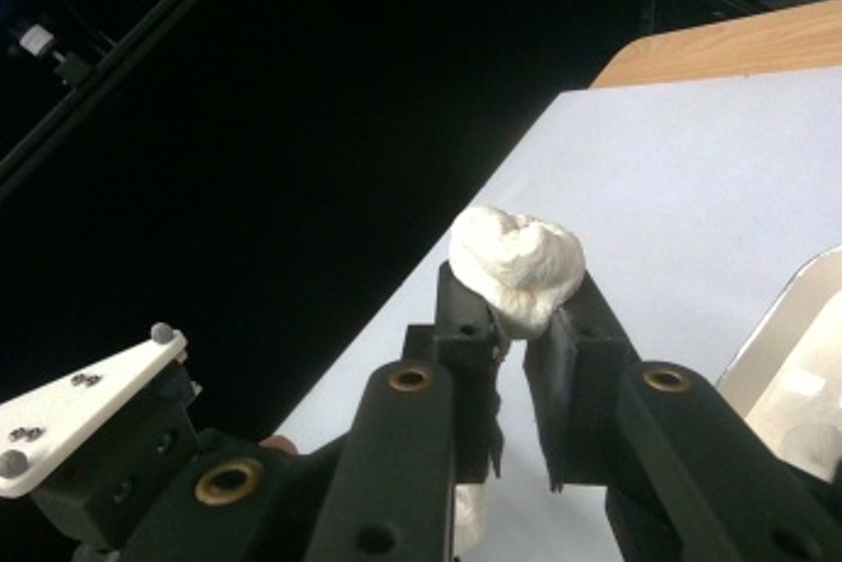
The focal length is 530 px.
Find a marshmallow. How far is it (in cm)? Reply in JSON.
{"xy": [516, 255], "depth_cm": 8.7}
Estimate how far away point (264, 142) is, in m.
0.957
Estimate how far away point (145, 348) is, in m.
0.173
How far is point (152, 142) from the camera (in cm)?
89.7
